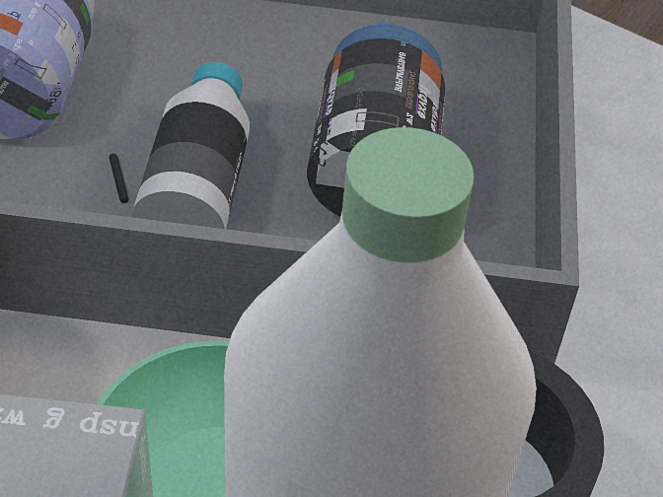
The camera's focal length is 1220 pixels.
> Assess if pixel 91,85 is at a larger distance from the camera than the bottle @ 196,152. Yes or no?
Yes.
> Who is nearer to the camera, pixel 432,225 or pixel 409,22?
pixel 432,225
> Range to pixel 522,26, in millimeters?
830
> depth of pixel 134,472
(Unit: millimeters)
416
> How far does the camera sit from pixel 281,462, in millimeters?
320
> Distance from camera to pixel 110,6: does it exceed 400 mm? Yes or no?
Yes.
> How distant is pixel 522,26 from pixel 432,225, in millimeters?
579
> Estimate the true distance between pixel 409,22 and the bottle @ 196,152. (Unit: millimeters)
236
